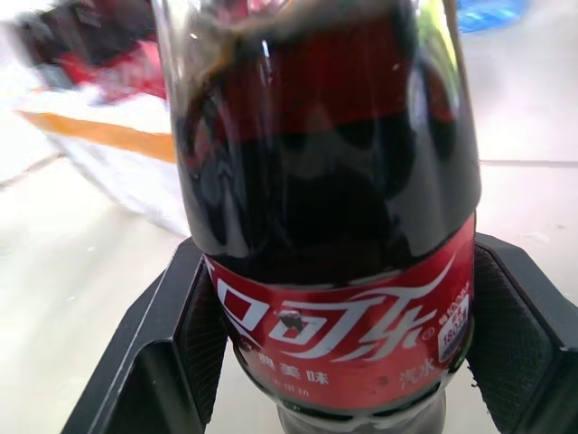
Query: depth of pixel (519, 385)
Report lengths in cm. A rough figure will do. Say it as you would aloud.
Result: six centimetres
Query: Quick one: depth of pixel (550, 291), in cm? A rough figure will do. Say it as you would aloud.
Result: six centimetres
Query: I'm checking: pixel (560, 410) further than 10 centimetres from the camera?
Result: nope
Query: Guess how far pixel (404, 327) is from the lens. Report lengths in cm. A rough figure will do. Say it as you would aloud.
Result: six centimetres
